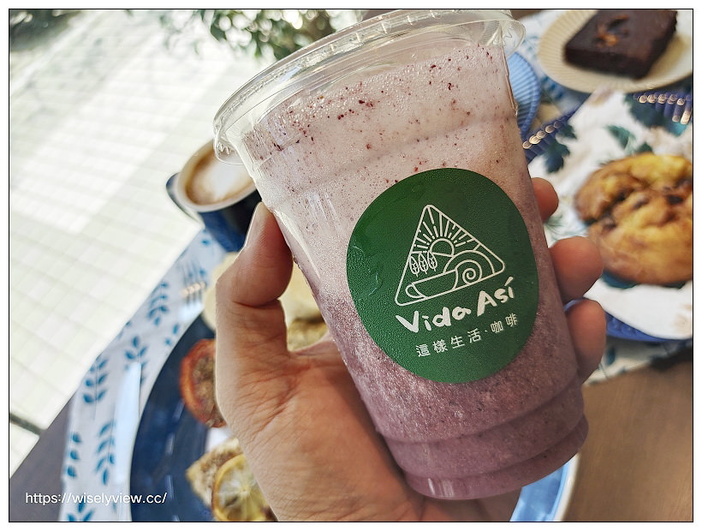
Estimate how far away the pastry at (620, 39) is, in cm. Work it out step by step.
Edge pixels: (565, 43), (670, 42)
Real size ≈ 8.9 cm
Apparent size = √((670 - 565)² + (43 - 42)²) = 105 px
Focal length ≈ 510 px
Distance from the camera = focal length · real size / apparent size = 510 · 8.9 / 105 = 43.2 cm
